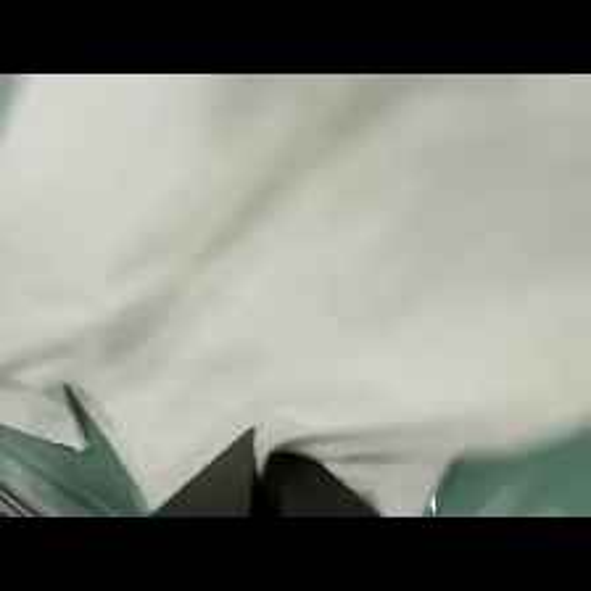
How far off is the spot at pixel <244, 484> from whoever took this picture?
Approximately 14.8 cm
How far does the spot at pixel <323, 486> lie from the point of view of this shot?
Approximately 14.7 cm
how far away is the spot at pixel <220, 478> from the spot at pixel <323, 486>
Approximately 2.6 cm
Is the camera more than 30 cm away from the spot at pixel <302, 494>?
No
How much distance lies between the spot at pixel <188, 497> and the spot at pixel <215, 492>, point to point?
Approximately 0.7 cm
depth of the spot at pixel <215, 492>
Approximately 14.3 cm
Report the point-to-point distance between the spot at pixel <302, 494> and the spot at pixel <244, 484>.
Approximately 1.5 cm
